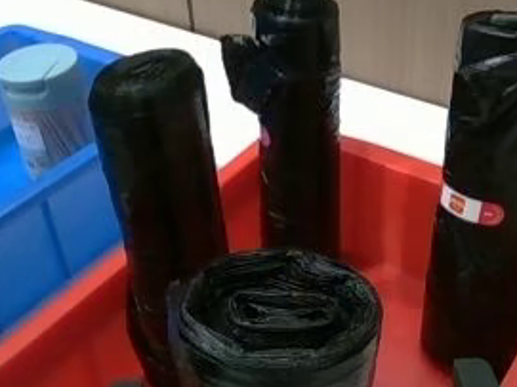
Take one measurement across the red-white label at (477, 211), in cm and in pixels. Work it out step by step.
Real size ≈ 2.6 cm
Opposite edges: (440, 197), (501, 221)
Apparent size = sqrt((501 - 440)^2 + (221 - 197)^2) = 66 px
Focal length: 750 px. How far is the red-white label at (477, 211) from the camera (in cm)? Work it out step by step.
Depth = focal length * real size / apparent size = 750 * 2.6 / 66 = 29.5 cm
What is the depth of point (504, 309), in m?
0.324
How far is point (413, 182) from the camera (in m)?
0.368
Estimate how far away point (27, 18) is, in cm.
71.2
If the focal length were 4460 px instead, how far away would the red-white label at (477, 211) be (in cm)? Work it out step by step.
Depth = focal length * real size / apparent size = 4460 * 2.6 / 66 = 175.7 cm
